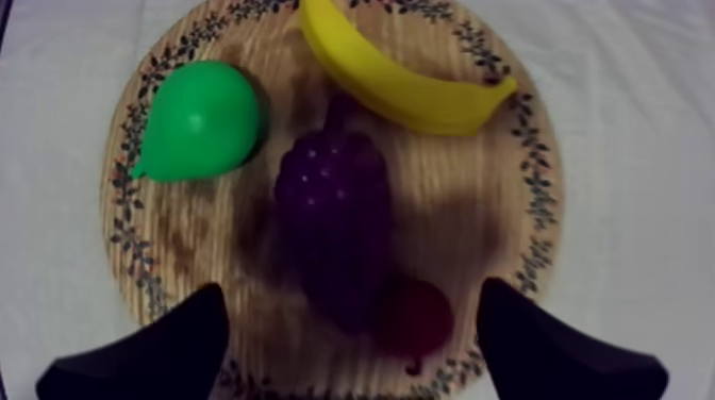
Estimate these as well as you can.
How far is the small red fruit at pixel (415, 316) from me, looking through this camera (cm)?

21.5

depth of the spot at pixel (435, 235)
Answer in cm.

25.6

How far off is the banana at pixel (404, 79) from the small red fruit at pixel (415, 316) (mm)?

130

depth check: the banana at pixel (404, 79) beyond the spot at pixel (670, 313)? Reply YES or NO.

NO

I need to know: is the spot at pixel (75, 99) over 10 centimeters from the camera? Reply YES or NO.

YES

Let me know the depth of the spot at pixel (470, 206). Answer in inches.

10.1

